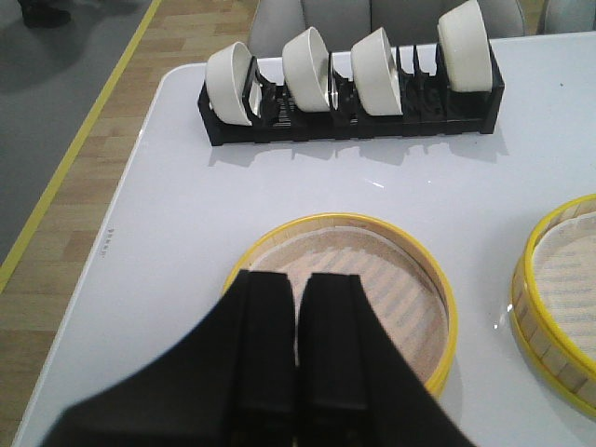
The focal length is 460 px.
Prompt: Check whether the distance from the camera to the spot at pixel (x=475, y=401) exceeds 0.2 m. Return JSON.
Response: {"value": true}

Prompt: What's the camera's distance to the spot at pixel (x=327, y=291) in m? Return JSON.
Response: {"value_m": 0.106}

Prompt: What is the direct line distance between the spot at pixel (x=96, y=54) and the spot at pixel (x=327, y=291) in m? Return JSON.
Response: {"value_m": 2.746}

